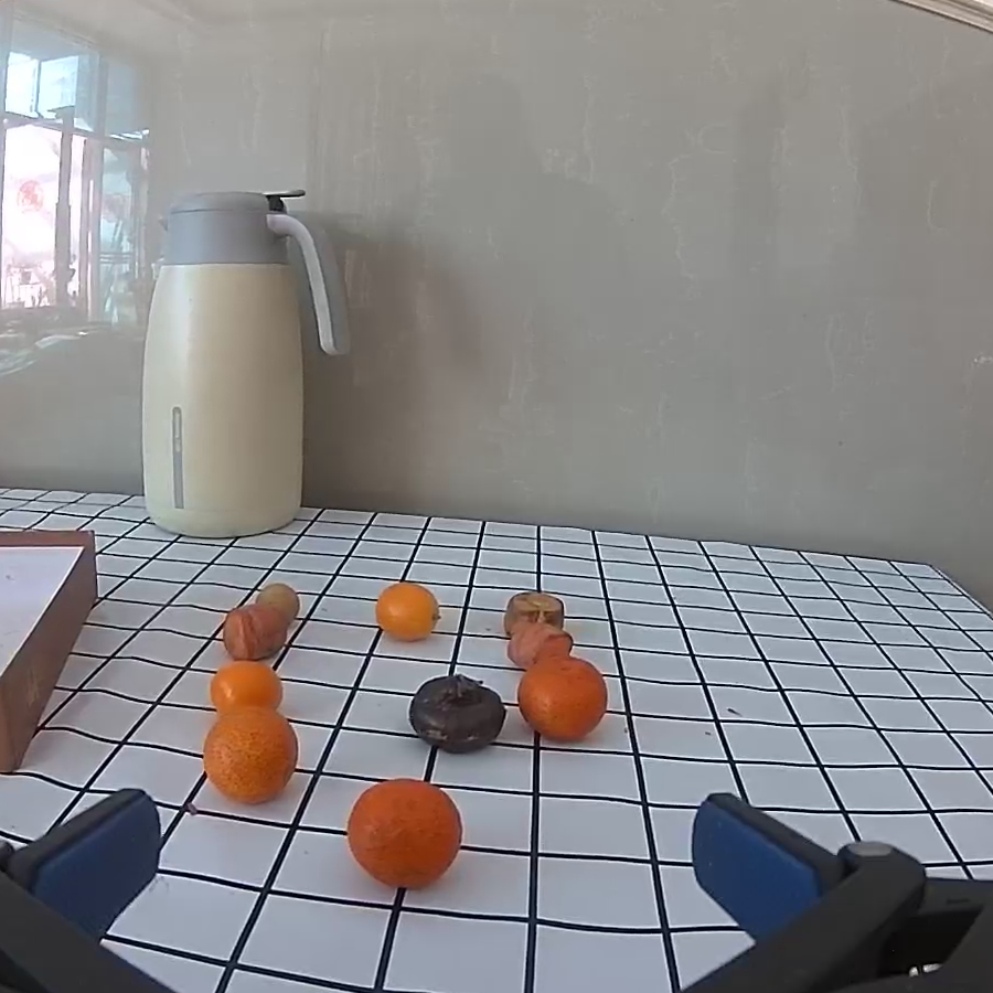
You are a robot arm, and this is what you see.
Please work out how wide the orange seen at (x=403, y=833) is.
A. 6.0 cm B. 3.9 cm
B

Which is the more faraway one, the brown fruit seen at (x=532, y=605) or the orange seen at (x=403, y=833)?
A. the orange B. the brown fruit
B

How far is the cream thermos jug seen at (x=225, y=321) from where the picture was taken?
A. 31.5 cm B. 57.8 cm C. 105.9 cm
B

